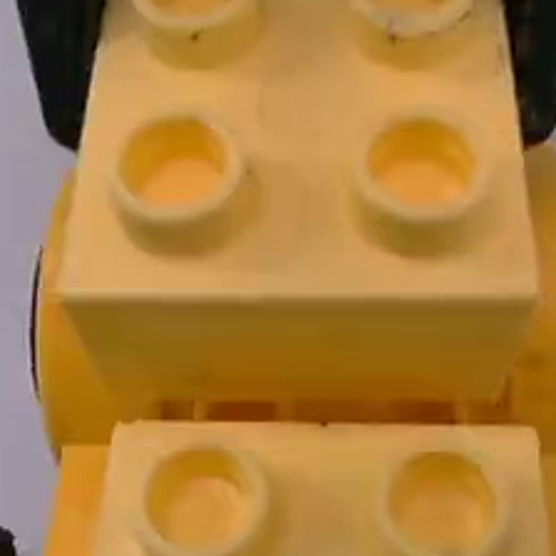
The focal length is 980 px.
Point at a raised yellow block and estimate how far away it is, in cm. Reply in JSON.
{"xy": [301, 110], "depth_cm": 7.0}
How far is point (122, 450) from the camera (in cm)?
6.8
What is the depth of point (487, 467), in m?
0.066
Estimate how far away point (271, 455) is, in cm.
6.7
